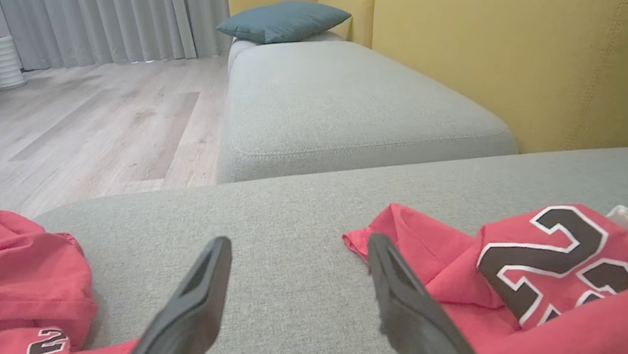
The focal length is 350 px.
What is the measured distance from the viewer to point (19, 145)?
1570 mm

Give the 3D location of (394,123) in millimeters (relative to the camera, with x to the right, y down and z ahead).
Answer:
(146, -97, 655)

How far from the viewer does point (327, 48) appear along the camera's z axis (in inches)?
53.67

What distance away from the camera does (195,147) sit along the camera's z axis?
1.487 m

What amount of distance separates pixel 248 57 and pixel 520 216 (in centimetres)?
119.4

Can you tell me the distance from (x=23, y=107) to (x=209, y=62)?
1.544m

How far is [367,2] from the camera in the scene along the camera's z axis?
1.606m

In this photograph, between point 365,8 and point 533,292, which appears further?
point 365,8

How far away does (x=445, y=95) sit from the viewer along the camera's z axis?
78.6cm

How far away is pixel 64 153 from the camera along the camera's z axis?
1467mm

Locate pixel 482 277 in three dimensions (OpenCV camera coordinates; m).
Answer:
(0.110, 0.066, 0.224)

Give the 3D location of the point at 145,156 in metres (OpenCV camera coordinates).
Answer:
(-0.696, -0.085, 1.411)

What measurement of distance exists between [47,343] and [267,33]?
5.132 feet

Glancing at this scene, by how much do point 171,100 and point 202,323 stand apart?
233.3 centimetres

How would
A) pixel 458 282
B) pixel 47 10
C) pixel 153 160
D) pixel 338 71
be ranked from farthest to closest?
pixel 47 10, pixel 153 160, pixel 338 71, pixel 458 282

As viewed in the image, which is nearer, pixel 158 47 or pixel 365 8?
pixel 365 8

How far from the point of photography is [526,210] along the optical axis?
1.090ft

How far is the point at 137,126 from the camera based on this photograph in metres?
1.751

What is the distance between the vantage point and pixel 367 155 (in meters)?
0.614

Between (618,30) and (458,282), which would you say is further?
(618,30)

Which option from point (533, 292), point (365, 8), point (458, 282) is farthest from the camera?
point (365, 8)

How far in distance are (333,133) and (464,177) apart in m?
0.271

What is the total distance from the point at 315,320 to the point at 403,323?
161mm
